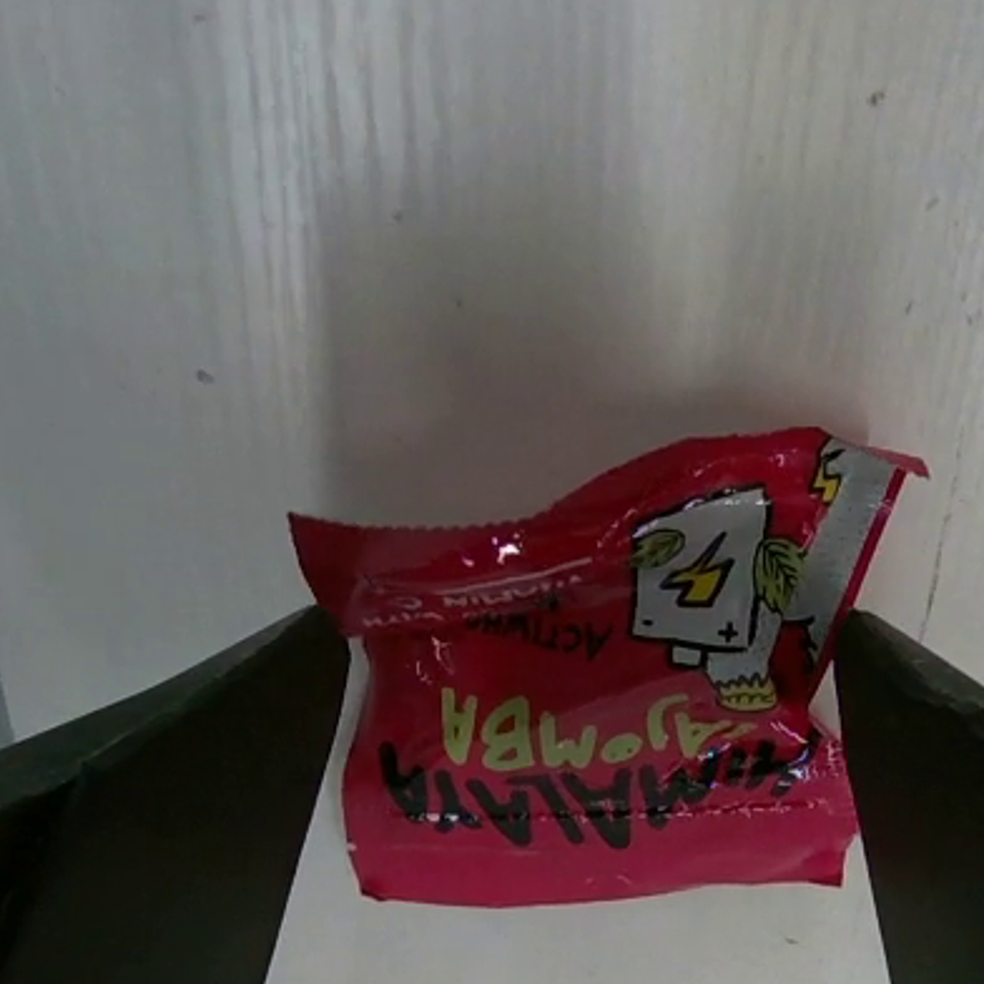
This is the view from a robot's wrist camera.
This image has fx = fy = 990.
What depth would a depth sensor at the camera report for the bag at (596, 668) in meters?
0.147 metres

